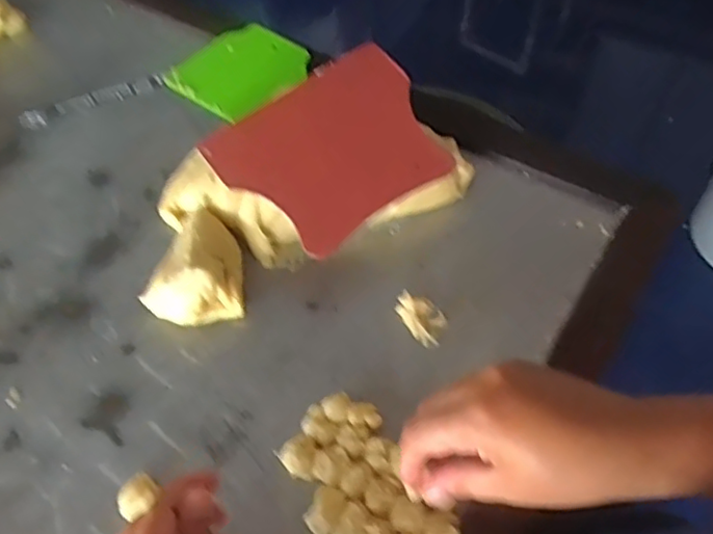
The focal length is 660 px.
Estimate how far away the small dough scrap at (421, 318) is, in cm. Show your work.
Edges: (398, 296), (439, 336)
Actual size ≈ 4.3 cm
Size in pixels = sqrt((439 - 398)^2 + (336 - 296)^2) = 57 px
Distance = focal length * actual size / size in pixels = 660 * 4.3 / 57 = 49.8 cm
